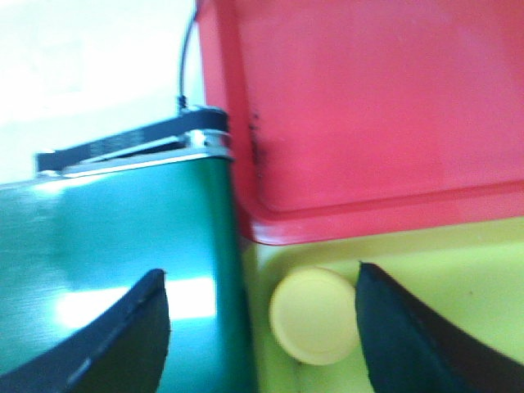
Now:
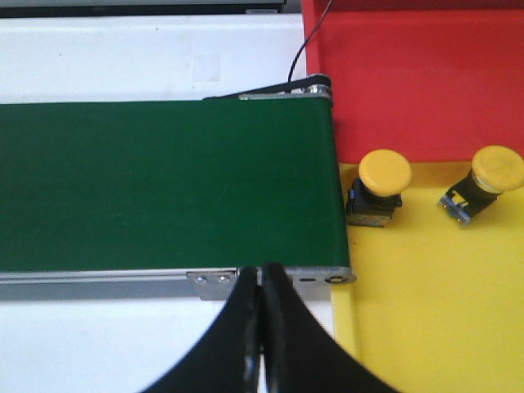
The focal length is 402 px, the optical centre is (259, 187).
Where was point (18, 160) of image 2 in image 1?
out of view
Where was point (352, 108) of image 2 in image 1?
[288, 115]
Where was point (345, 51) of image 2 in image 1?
[274, 7]
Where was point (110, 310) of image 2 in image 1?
out of view
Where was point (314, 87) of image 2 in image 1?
[195, 135]
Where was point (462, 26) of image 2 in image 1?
out of view
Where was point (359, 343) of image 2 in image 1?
out of view
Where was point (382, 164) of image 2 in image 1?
[310, 304]
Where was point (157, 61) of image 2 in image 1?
out of view
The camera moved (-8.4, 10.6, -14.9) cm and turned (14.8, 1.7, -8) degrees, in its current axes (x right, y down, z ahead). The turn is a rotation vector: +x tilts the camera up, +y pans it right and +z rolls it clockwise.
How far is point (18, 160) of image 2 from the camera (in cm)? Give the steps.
Same point in image 1: out of view, so can't triangulate
Depth by eye ≈ 31.3 cm
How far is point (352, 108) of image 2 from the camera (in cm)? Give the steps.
Same point in image 1: (288, 115)
Lens distortion: small
With the camera's turn undone = (288, 115) rotated by (-14.8, -1.7, 8) degrees = (278, 223)
Parallax in y = 223 - 108 = 115 px
Pixels from centre = 223 - 187 = 36 px
Depth = (focal length × move down - pixels from centre × move ahead) / parallax = (402 × 10.6 - 36 × (-14.9)) / 115 = (4261.2 - (-536.4)) / 115 = 4797.6 / 115 = 41.7 cm
